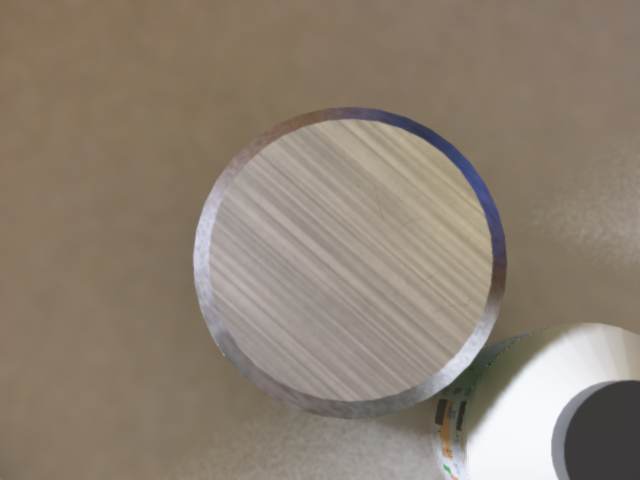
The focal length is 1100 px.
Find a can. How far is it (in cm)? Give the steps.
Location: (350, 262)
Endpoints: (239, 152), (460, 373)
Span in the image = sqrt((460 - 239)^2 + (373 - 152)^2) = 313 px
True span ≈ 7.3 cm
Depth = focal length * true span / span in the image = 1100 * 7.3 / 313 = 25.7 cm
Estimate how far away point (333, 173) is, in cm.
25.8
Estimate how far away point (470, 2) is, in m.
0.38
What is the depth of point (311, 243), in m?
0.26
